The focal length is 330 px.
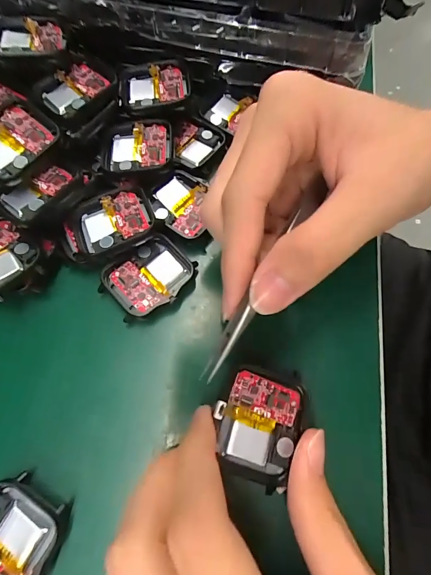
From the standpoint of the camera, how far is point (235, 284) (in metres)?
0.137

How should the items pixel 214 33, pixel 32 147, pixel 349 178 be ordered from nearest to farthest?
1. pixel 349 178
2. pixel 32 147
3. pixel 214 33

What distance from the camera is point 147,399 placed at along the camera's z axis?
0.190m

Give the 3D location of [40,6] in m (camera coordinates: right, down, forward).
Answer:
(-0.103, -0.166, 0.195)

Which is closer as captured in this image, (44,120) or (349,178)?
(349,178)

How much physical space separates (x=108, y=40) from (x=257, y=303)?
198mm

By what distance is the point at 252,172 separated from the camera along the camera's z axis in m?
0.132

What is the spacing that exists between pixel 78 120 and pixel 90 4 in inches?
2.80

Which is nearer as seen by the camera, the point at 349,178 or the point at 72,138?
the point at 349,178

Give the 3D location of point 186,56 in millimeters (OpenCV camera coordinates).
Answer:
(-19, -151, 216)

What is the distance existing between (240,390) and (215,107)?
0.191 meters

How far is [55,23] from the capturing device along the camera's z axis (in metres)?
0.197

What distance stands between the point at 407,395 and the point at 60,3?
1.430ft

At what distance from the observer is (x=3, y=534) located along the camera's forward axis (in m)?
0.134

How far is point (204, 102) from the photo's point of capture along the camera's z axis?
0.766ft

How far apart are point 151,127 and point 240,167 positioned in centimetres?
9.4

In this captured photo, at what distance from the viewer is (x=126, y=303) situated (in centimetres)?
17.2

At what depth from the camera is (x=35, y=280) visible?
0.562ft

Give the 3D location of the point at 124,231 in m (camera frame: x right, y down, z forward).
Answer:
(-0.048, -0.030, 0.176)

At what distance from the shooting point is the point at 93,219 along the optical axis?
7.18 inches

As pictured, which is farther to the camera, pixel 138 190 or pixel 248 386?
pixel 138 190

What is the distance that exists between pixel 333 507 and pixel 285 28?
238 mm

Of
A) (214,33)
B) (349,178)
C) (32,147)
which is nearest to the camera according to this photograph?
(349,178)
